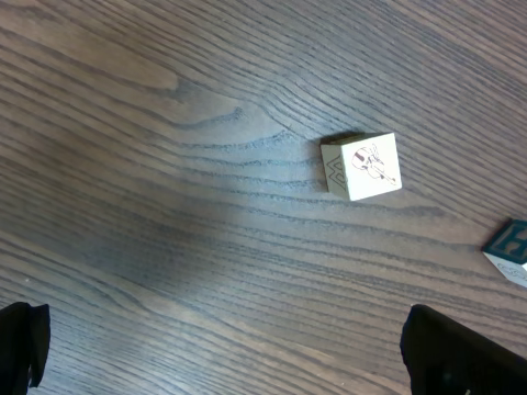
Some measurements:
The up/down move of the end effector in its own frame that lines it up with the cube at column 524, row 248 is 51 mm down.
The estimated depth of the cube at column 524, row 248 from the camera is 217 mm.
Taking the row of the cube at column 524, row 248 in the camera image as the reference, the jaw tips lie below it.
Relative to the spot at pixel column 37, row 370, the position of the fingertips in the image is higher.
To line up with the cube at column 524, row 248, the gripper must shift right.
